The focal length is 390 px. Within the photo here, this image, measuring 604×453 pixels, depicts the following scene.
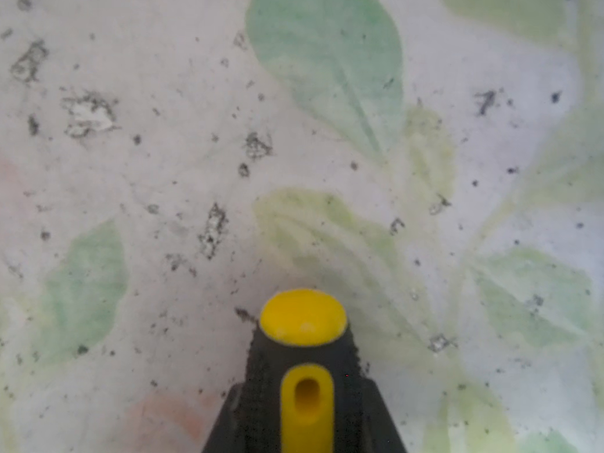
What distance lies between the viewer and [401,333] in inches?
3.99

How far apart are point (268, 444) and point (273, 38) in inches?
2.99

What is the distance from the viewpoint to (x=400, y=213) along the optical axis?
94 mm

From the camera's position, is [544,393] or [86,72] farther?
[544,393]

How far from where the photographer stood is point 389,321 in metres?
0.101

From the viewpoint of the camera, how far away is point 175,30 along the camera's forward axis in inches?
3.23

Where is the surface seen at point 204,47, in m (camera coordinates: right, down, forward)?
(-0.021, -0.037, 0.083)

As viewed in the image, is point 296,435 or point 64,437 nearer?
point 296,435

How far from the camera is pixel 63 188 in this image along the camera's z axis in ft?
0.291

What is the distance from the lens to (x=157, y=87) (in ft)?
0.278

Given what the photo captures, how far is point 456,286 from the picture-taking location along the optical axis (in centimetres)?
9.9

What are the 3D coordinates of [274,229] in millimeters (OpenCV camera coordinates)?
(-6, 0, 94)

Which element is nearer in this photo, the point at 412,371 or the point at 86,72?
the point at 86,72

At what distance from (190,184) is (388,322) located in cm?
5.8

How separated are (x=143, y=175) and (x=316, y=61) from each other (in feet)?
0.151

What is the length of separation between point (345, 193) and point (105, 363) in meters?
0.070

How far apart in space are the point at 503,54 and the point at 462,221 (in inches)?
1.48

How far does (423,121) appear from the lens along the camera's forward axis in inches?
3.52

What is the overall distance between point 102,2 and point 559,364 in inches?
5.43

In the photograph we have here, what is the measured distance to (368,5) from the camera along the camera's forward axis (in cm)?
8.3

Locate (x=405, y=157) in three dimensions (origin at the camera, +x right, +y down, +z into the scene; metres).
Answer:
(0.025, -0.016, 0.091)
